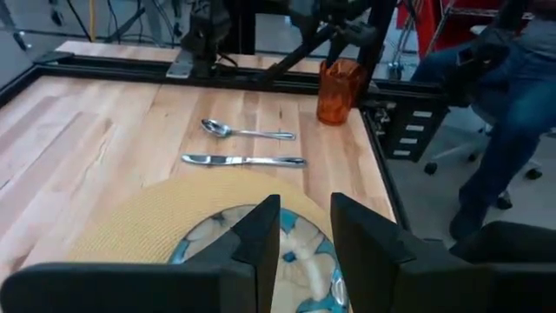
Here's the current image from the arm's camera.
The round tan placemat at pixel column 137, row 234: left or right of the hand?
Left.
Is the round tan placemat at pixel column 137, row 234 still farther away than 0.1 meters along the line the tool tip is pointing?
Yes.
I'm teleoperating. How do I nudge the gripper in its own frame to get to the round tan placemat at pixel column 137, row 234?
Left by 0.204 meters, down by 0.168 meters, forward by 0.224 meters.
